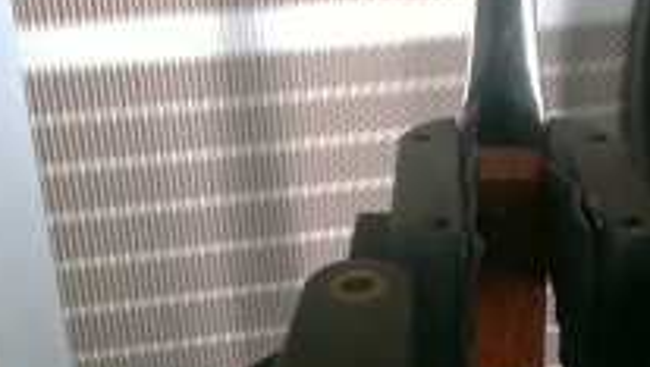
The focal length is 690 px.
In camera coordinates, pixel (10, 83) has a depth of 182 mm.
In camera coordinates, pixel (67, 324) has a depth of 197 mm.
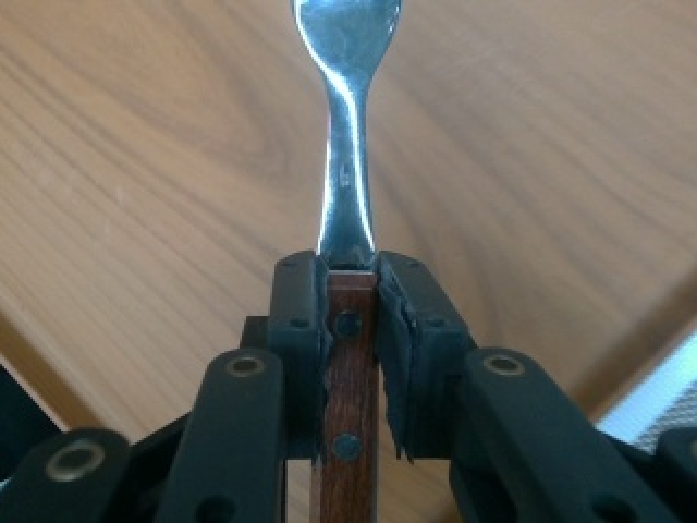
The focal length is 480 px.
In camera coordinates, the fork at (349, 131) has a depth of 94 mm.
In camera coordinates, pixel (388, 125) has a depth of 159 mm.
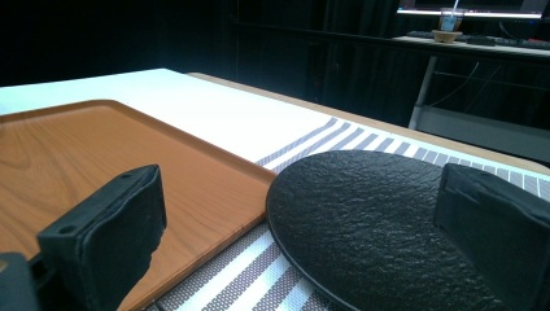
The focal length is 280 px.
In camera coordinates, pixel (125, 113) has a depth of 418 mm.
In camera coordinates, the tray at (97, 148) has a depth of 324 mm.
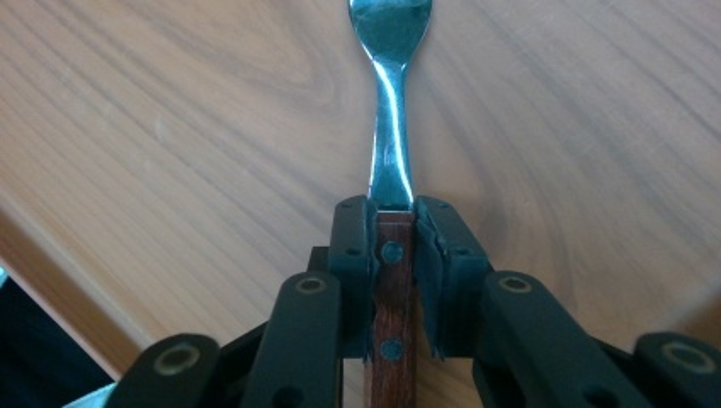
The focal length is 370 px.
In camera coordinates, the fork at (391, 160) has a depth of 92 mm.
In camera coordinates, pixel (619, 294) has a depth of 107 mm.
